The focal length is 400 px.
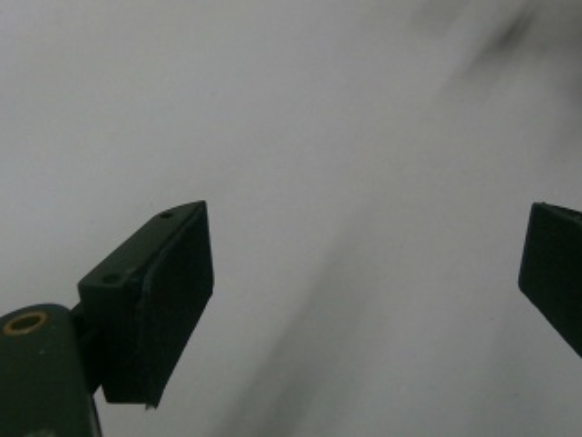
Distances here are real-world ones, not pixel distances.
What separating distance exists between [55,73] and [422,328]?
243 mm

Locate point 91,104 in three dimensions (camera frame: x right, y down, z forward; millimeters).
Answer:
(-108, -62, 225)

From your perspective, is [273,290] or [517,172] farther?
[517,172]

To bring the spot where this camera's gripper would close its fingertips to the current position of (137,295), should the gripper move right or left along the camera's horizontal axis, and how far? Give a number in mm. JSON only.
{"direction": "left", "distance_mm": 45}

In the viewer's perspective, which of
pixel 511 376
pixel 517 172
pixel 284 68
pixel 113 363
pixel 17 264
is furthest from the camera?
pixel 284 68

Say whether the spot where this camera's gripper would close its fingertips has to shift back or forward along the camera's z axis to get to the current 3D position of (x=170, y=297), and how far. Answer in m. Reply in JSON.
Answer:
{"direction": "back", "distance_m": 0.030}

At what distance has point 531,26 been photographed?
0.28 meters

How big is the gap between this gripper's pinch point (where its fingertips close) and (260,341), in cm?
7.2

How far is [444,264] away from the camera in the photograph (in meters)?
0.17

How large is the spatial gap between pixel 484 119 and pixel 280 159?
0.13 m

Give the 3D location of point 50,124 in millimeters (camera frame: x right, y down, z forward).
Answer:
(-125, -49, 217)

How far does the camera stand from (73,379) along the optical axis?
0.178ft

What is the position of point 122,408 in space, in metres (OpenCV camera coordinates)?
(-0.058, 0.066, 0.142)

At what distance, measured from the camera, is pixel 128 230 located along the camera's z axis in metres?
0.18

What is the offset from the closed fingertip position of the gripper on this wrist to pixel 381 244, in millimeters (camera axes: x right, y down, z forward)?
(22, 10, 70)

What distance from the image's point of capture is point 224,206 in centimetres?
19.0

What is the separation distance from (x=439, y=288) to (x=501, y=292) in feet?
0.09

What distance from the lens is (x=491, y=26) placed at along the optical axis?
27.8 cm

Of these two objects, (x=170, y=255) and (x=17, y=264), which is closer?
(x=170, y=255)

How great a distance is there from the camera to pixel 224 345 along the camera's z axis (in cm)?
15.5

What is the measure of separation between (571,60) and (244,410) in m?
0.30

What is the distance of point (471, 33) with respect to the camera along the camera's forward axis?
0.894ft

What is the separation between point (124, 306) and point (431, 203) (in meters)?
0.16

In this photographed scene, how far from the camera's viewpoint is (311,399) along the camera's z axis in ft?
0.47

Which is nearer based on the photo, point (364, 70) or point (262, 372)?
point (262, 372)

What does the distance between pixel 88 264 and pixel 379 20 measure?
9.60 inches

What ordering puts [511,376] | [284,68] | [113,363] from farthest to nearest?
[284,68]
[511,376]
[113,363]
